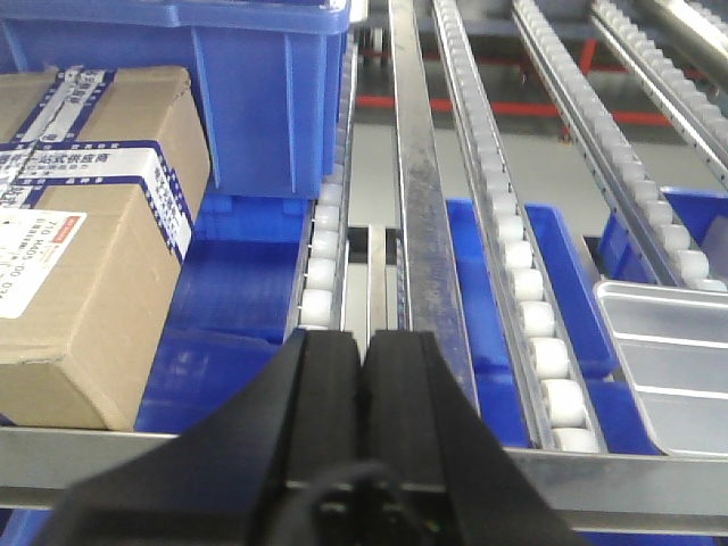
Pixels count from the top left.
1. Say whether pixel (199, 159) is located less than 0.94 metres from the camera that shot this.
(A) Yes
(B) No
A
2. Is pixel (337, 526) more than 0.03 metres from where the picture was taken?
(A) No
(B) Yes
B
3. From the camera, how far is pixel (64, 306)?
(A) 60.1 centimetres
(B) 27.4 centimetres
B
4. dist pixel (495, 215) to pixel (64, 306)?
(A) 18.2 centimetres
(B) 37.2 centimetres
B
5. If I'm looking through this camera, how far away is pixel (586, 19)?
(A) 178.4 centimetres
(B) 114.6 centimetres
B
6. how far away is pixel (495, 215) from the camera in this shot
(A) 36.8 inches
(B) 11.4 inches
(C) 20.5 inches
C
